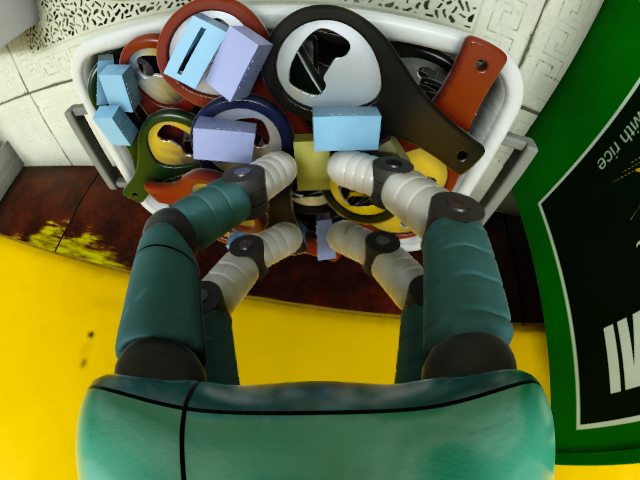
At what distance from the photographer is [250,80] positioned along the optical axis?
0.098m

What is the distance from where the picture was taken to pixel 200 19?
7.8 cm

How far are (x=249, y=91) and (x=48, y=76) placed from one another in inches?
11.69

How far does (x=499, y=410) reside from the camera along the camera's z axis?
0.028 m

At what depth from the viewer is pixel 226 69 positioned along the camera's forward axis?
0.092 meters

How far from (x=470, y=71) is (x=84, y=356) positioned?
0.343 metres

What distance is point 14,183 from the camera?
0.286 meters

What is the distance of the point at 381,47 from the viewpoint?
0.089 meters

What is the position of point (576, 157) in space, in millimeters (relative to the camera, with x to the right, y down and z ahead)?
(177, -57, 140)

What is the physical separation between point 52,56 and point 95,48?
183 mm

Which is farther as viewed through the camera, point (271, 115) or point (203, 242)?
point (271, 115)

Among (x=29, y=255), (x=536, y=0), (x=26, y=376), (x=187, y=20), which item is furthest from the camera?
(x=29, y=255)

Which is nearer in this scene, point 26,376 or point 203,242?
point 203,242

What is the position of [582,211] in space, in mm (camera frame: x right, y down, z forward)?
(170, -19, 134)

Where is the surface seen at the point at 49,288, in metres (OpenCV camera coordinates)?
(-0.298, 0.053, 0.219)

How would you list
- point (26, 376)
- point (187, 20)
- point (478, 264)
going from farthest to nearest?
point (26, 376), point (187, 20), point (478, 264)

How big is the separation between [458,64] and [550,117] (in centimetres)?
14.9

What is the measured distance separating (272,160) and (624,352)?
20.1 centimetres

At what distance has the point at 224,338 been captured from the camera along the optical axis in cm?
9.0

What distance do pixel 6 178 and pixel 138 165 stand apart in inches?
15.97

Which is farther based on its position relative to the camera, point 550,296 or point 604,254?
point 550,296

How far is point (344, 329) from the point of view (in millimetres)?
227

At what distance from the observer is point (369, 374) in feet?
0.682
